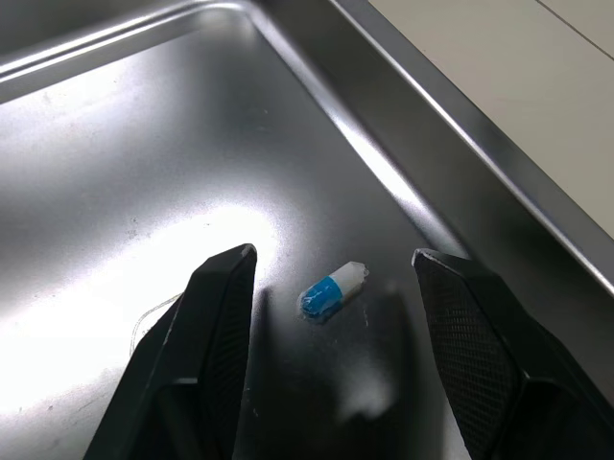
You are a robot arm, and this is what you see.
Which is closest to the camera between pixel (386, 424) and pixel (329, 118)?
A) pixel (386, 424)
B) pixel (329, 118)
A
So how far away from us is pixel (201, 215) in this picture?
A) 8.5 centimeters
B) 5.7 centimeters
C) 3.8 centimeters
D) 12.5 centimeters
D
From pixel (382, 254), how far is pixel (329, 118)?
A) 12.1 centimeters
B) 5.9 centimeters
B
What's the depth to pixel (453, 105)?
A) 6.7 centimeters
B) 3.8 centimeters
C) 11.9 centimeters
C
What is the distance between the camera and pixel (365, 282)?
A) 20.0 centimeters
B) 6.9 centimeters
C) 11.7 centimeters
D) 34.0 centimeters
C
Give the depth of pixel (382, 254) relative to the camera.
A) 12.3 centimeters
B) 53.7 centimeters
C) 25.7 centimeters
A
